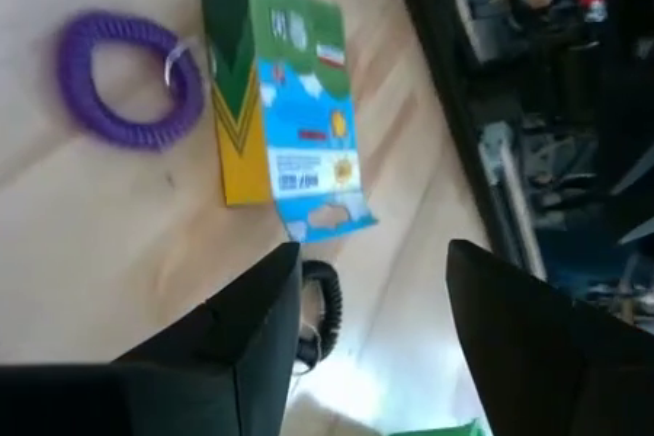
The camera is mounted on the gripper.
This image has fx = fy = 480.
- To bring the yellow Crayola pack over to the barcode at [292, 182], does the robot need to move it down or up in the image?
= down
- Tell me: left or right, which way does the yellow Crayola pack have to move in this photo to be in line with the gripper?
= right
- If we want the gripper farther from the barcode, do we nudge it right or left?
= right
